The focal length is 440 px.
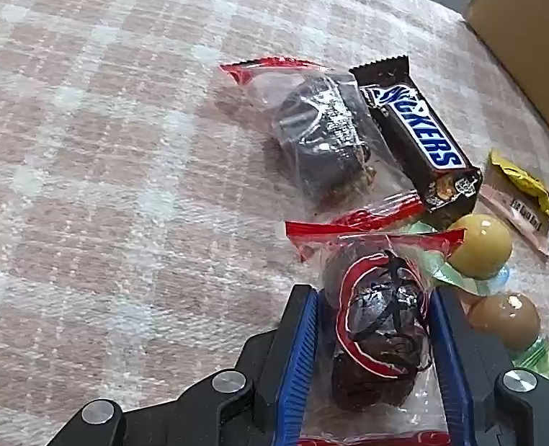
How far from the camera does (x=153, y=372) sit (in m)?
0.119

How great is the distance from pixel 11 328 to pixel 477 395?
0.122 m

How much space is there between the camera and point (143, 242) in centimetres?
13.7

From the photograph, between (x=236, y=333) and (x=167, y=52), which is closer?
(x=236, y=333)

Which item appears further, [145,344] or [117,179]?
[117,179]

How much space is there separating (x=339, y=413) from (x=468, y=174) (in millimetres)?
118

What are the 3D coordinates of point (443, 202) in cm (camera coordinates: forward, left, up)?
(17.0, -6.8, 0.8)

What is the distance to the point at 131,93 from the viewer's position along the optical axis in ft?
0.533

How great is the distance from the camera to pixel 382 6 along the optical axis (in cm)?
24.0

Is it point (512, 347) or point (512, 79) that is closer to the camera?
point (512, 347)

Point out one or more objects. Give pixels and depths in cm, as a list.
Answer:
- yellow ball candy (480, 246): 15.3 cm
- pink checked cloth (59, 137): 14.5 cm
- brown ball candy (503, 318): 14.4 cm
- dark chocolate cake (383, 339): 9.9 cm

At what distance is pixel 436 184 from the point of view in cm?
16.9

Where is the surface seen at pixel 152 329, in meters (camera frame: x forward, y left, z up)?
(0.125, 0.037, -0.031)

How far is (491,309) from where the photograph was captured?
0.147 metres

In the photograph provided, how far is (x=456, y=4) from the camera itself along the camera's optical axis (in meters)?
0.649

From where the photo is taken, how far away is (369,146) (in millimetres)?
154

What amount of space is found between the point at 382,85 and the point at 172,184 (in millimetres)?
101

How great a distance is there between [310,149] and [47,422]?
0.400 ft
